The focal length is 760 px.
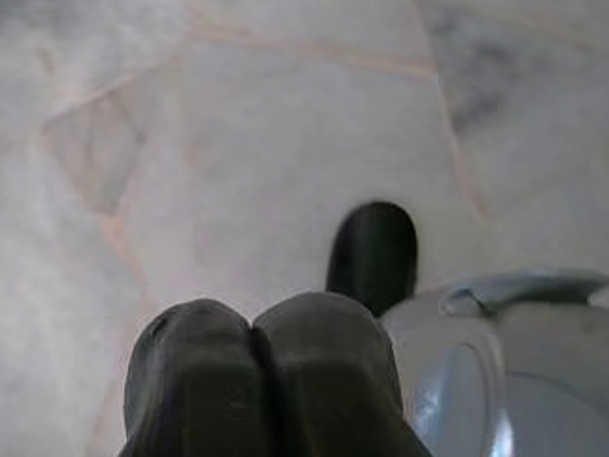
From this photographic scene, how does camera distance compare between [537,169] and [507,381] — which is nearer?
[507,381]

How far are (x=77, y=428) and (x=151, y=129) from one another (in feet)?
0.869

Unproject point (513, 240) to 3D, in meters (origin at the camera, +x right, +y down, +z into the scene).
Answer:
(0.169, 0.011, 0.650)

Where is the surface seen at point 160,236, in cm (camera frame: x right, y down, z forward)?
(-12.3, 0.7, 62.9)

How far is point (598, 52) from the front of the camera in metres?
0.656

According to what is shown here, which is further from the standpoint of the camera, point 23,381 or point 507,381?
point 23,381

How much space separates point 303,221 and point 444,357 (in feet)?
1.030

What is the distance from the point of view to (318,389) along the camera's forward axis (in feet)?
0.227

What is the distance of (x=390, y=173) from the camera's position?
0.642m

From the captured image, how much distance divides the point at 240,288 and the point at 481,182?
217 millimetres

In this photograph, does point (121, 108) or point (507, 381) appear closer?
point (507, 381)

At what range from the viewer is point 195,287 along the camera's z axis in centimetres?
63.0

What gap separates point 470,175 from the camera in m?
0.648

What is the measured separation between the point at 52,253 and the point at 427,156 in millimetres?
325

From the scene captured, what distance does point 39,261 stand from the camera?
0.623m

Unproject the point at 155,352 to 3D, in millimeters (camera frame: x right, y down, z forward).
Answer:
(-17, 14, 84)

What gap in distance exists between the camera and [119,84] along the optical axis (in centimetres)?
62.7

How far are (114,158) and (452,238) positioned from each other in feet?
0.950

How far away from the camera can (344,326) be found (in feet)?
0.274

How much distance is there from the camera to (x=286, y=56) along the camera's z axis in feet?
2.087
